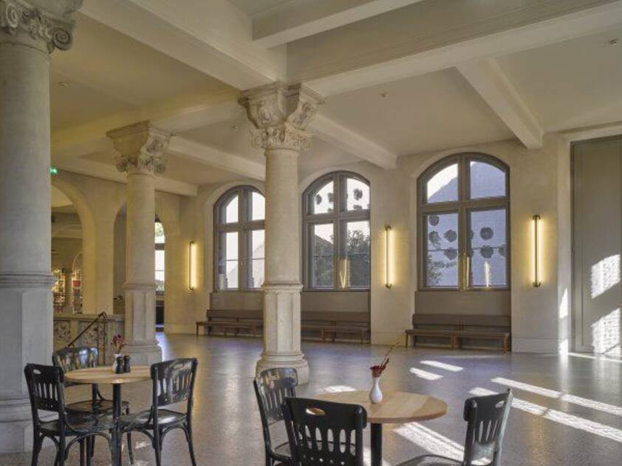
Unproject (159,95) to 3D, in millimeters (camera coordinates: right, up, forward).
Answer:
(-2311, 2106, 9161)

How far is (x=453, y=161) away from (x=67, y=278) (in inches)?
745

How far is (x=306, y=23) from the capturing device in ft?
22.0

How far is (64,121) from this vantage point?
10.7m

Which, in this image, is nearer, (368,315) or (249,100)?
(249,100)

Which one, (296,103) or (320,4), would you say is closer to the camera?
(320,4)

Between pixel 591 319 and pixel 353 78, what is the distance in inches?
301

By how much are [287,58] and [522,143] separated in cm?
640

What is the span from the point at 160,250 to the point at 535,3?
2013cm

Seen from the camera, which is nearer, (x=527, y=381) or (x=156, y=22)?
(x=156, y=22)

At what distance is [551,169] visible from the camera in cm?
1225

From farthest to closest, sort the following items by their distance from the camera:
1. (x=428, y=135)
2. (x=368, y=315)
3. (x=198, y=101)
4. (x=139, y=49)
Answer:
(x=368, y=315) → (x=428, y=135) → (x=198, y=101) → (x=139, y=49)

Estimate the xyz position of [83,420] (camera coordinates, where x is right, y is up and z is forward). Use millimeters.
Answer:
(-1537, -1266, 4035)

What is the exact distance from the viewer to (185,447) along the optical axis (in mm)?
4928

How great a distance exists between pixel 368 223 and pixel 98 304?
7.14 meters

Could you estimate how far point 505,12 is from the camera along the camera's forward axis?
21.1 ft

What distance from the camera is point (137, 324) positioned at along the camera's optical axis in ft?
32.7

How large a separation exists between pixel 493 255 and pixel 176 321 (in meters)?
9.58

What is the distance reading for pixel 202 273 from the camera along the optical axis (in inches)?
699

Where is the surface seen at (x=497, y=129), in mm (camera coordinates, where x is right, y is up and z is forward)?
(3636, 2030, 11906)

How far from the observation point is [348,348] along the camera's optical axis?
13167 mm

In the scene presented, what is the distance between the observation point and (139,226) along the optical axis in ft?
33.2

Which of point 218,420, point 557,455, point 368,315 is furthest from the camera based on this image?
point 368,315
